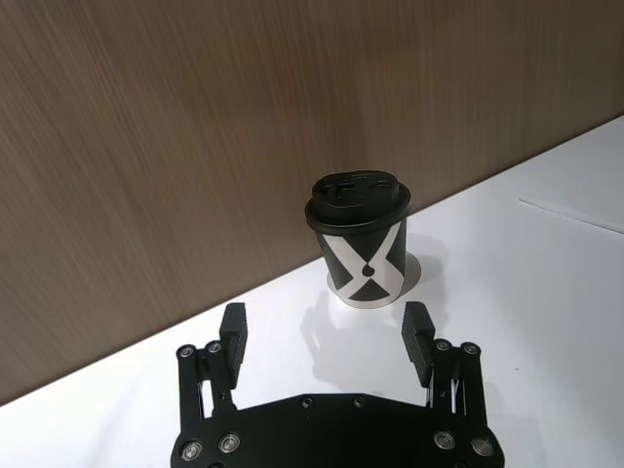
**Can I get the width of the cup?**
Approximately 2.8 inches

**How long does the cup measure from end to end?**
Approximately 4.8 inches

